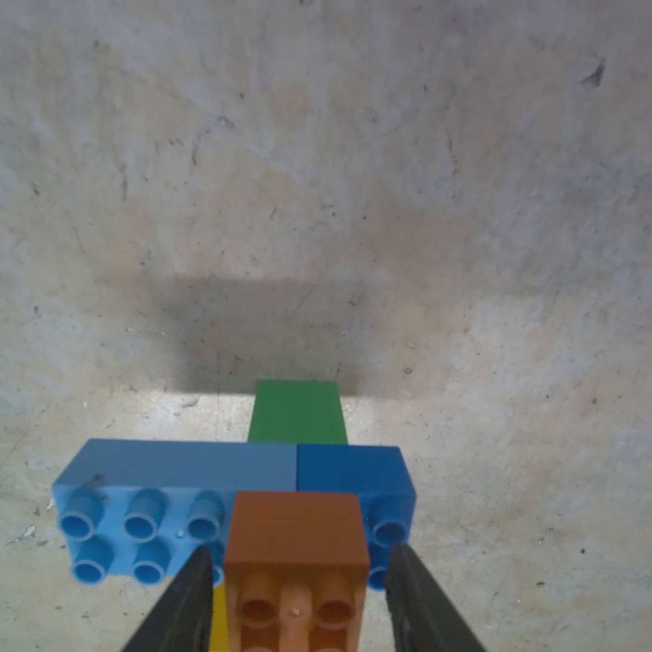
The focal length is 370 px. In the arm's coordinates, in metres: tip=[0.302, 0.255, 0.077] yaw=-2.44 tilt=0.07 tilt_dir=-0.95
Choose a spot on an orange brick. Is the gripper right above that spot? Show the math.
Orange brick: pixel (296, 557)
Going straight down, the gripper lands at: (309, 553)
Gap right in the image ≈ -0.002 m
Gap up in the image ≈ 0.015 m
Image right, in the arm's axes = (cos(yaw), sin(yaw)) = (cos(-2.44), sin(-2.44)) = (-0.764, -0.645)
Image up, in the arm's axes = (-sin(yaw), cos(yaw)) = (0.645, -0.764)
Move = gap right × image right + gap up × image up = -0.002 × (-0.764, -0.645) + 0.015 × (0.645, -0.764) = (0.011, -0.010) m
Goal = tip + move = (0.302, 0.255) + (0.011, -0.010) = (0.313, 0.245) m
Length of the move = √(0.011² + (-0.010)²) = 0.015 m
Lined up (within 0.02 m)? 0.015 < 0.02, so yes
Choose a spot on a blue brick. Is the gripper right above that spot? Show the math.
Blue brick: pixel (145, 497)
Going straight down, the gripper lands at: (309, 553)
Gap right in the image ≈ -0.041 m
Gap up in the image ≈ 0.011 m
Image right, in the arm's axes = (cos(yaw), sin(yaw)) = (cos(-2.44), sin(-2.44)) = (-0.764, -0.645)
Image up, in the arm's axes = (-sin(yaw), cos(yaw)) = (0.645, -0.764)
Move = gap right × image right + gap up × image up = -0.041 × (-0.764, -0.645) + 0.011 × (0.645, -0.764) = (0.038, 0.018) m
Goal = tip + move = (0.302, 0.255) + (0.038, 0.018) = (0.340, 0.273) m
Length of the move = √(0.038² + 0.018²) = 0.042 m
Lined up (within 0.02 m)? 0.042 ≥ 0.02, so no
